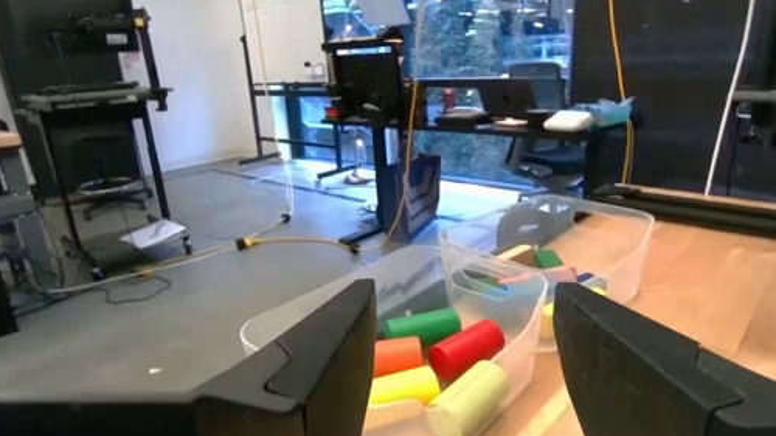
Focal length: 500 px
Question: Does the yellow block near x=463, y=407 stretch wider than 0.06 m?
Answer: No.

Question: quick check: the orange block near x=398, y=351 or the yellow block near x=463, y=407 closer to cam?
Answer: yellow block

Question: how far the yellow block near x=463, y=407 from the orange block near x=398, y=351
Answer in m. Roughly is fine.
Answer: 0.07

